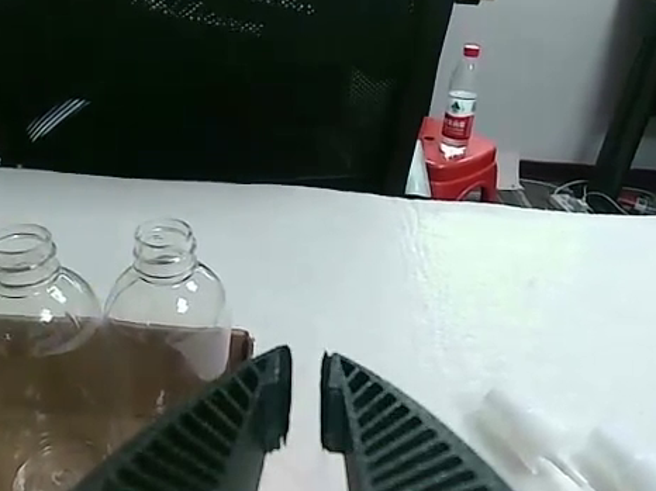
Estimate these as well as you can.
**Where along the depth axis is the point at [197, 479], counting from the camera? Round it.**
The point at [197, 479] has a depth from the camera of 9cm.

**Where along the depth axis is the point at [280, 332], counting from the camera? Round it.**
The point at [280, 332] has a depth from the camera of 40cm.

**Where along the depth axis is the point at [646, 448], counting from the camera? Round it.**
The point at [646, 448] has a depth from the camera of 34cm.

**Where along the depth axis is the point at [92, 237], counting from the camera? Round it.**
The point at [92, 237] has a depth from the camera of 48cm.

